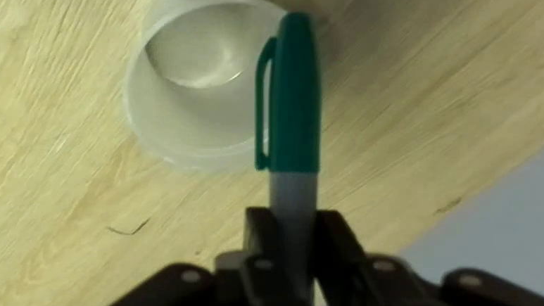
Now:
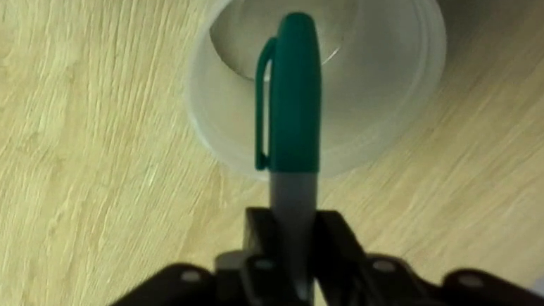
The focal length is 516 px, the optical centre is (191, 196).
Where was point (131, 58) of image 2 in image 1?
[72, 36]
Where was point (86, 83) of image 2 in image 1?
[26, 47]
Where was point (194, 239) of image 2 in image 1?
[84, 207]
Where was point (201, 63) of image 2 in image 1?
[141, 57]
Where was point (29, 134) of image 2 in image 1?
out of view
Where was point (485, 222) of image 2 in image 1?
hidden
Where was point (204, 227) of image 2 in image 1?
[95, 199]
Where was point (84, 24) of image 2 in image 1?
out of view
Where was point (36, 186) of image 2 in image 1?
out of view
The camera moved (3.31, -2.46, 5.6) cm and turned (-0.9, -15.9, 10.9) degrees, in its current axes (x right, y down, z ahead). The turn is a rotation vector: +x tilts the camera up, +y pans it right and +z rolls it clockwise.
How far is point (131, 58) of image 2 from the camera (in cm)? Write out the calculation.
Same point in image 1: (72, 36)
Lens distortion: small
Without the rotation = (72, 36) rotated by (0.9, 15.9, -10.9) degrees = (188, 44)
Shift in x = 188 - 131 = 57 px
Pixels from centre = 188 - 191 = -3 px
Depth = (focal length · move right - pixels from centre · move ahead) / shift = (516 · 3.31 - (-3) · 5.6) / 57 = (1707.96 - (-16.8)) / 57 = 1724.76 / 57 = 30.3 cm
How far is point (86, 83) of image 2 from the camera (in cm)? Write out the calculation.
Same point in image 1: (26, 47)
Lens distortion: small
Without the rotation = (26, 47) rotated by (0.9, 15.9, -10.9) degrees = (149, 66)
Shift in x = 149 - 86 = 63 px
Pixels from centre = 149 - 191 = -42 px
Depth = (focal length · move right - pixels from centre · move ahead) / shift = (516 · 3.31 - (-42) · 5.6) / 63 = (1707.96 - (-235.2)) / 63 = 1943.16 / 63 = 30.8 cm
